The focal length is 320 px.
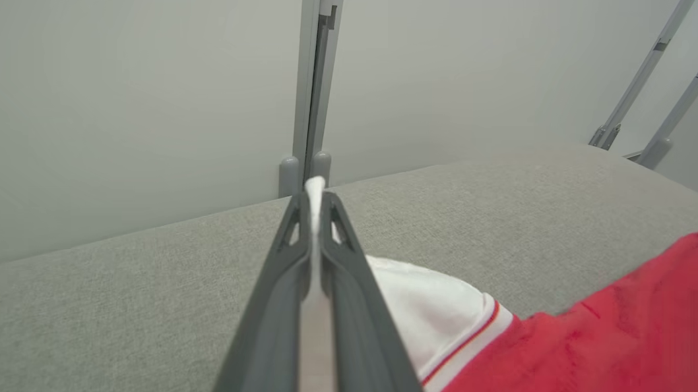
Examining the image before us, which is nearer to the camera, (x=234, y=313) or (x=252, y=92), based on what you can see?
(x=234, y=313)

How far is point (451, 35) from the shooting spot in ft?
2.007

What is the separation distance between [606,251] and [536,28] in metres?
0.592

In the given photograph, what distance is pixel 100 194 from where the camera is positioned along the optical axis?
472 mm

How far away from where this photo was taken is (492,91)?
762 millimetres

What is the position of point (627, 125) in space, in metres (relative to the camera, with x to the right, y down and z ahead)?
(0.938, -0.239, 1.124)

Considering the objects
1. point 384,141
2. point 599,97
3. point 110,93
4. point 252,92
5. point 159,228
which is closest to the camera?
point 159,228

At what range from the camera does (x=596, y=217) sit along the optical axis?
0.358 m

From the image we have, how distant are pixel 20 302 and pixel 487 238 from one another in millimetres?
362

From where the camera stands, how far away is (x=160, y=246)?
0.252 m

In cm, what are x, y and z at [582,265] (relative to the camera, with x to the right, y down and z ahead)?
(19.9, 6.0, 29.0)

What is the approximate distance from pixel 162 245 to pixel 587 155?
0.582 m

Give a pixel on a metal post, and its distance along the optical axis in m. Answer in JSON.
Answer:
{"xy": [320, 72], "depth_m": 0.539}

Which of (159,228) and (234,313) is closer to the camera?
(234,313)

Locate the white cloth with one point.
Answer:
(315, 270)

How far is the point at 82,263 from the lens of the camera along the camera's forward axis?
22.9cm

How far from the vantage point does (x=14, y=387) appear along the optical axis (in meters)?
0.154

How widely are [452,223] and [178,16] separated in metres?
0.414

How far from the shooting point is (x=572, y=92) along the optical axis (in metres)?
0.915
